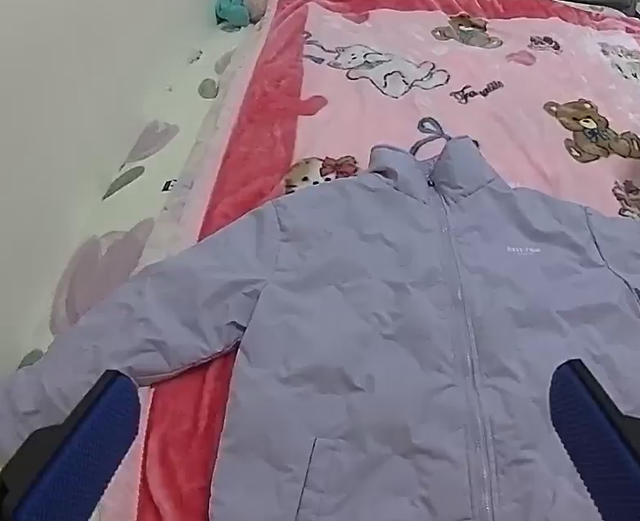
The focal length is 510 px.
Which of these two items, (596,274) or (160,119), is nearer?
(596,274)

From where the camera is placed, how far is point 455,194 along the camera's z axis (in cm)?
73.9

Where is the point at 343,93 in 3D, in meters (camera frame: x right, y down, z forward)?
(0.049, -0.355, 1.043)

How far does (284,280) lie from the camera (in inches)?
25.43

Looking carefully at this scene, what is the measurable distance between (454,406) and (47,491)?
1.625ft

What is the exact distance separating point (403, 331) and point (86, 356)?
1.309 ft

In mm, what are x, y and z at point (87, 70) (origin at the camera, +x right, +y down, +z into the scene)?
(-446, -352, 846)

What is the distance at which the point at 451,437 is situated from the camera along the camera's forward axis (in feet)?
1.61

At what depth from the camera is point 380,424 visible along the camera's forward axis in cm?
51.1

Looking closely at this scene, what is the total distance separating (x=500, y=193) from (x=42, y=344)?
751 mm

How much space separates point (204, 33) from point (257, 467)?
134.1 centimetres

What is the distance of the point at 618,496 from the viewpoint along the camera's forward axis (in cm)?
7.5

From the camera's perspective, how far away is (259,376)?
0.56 metres

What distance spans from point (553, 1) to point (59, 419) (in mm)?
1685

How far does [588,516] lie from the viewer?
41.1 centimetres

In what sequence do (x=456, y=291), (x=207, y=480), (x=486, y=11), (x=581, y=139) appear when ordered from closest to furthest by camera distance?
(x=207, y=480), (x=456, y=291), (x=581, y=139), (x=486, y=11)

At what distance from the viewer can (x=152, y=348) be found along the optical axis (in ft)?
1.95

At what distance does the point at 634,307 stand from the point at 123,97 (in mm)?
1036

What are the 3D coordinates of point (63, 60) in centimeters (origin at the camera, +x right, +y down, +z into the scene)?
(-45.6, -34.2, 76.0)

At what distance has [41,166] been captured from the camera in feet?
2.44

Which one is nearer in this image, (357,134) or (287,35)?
(357,134)

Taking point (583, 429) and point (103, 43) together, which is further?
point (103, 43)

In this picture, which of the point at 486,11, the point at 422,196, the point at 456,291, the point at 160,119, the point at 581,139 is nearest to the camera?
the point at 456,291
